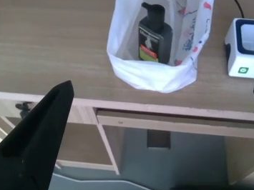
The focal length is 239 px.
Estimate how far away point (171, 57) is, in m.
0.49
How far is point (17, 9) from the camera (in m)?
0.60
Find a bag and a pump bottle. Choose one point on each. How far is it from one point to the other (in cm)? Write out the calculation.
Bag: at (158, 71), depth ≈ 38.9 cm
Pump bottle: at (154, 34), depth ≈ 41.3 cm
Difference in the image plane ≈ 6.8 cm
Depth difference = 41.3 − 38.9 = 2.4 cm
Straight-line distance = √(difference in the image plane² + depth difference²) = √(6.8² + 2.4²) = 7.2 cm
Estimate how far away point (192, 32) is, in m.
0.51
